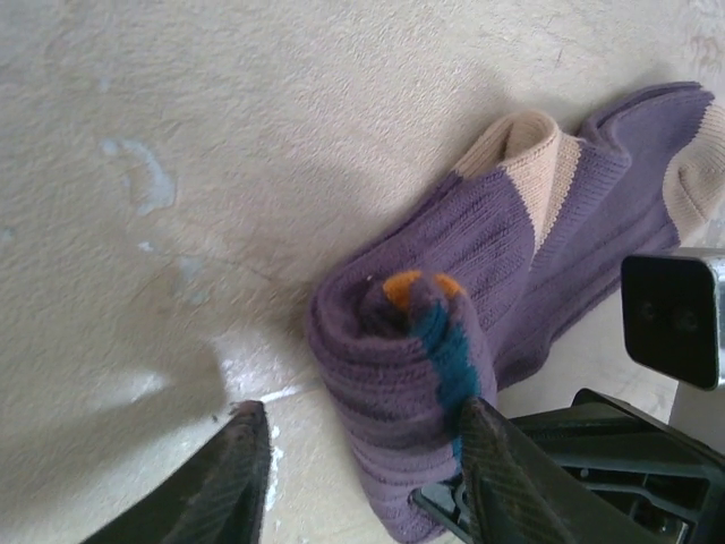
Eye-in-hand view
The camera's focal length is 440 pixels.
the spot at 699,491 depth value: 12.1 cm
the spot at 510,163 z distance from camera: 11.8 cm
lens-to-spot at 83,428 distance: 8.5 cm
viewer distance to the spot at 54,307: 7.7 cm
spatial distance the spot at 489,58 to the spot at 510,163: 3.5 cm
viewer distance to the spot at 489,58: 12.9 cm
